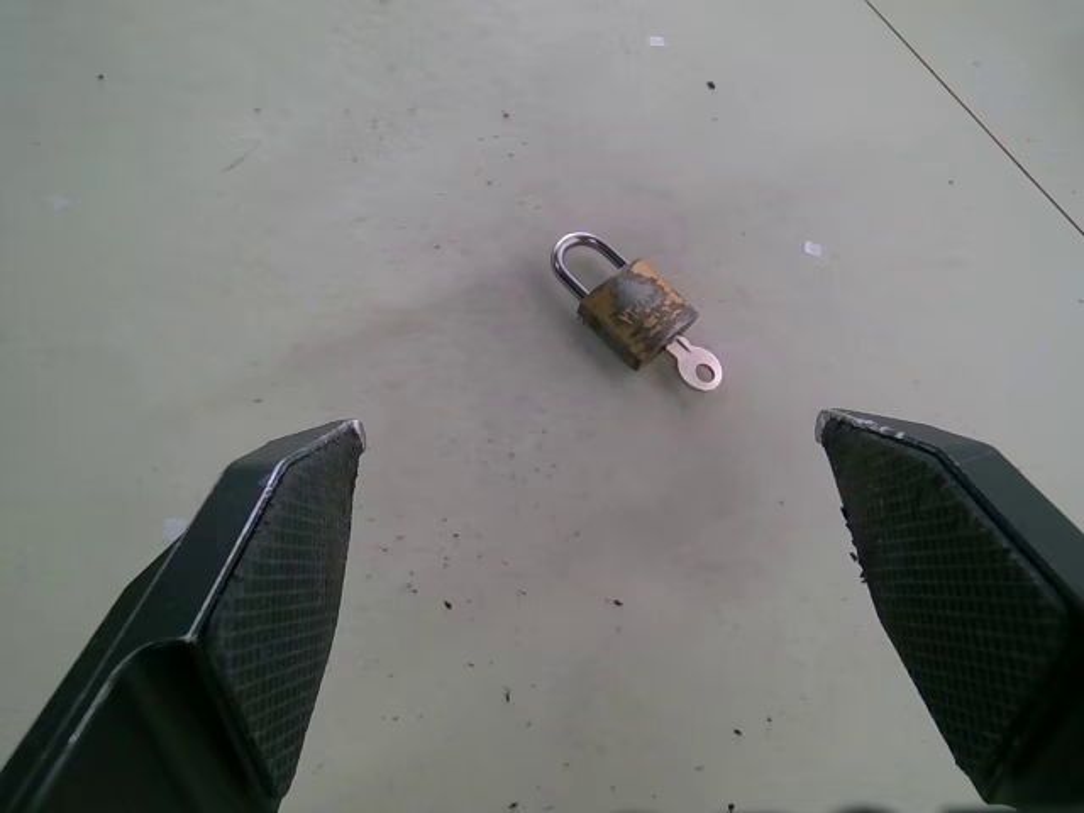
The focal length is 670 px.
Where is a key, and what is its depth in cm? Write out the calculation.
Location: (691, 365)
Opposite edges: (674, 342), (717, 386)
Size in pixels = sqrt((717 - 674)^2 + (386 - 342)^2) = 62 px
Real size ≈ 1.7 cm
Depth = focal length * real size / size in pixels = 670 * 1.7 / 62 = 18.4 cm
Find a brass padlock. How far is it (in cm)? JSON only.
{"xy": [636, 312], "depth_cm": 17.8}
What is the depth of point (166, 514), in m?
0.146
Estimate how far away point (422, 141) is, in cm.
20.6
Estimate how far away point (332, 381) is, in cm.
16.8
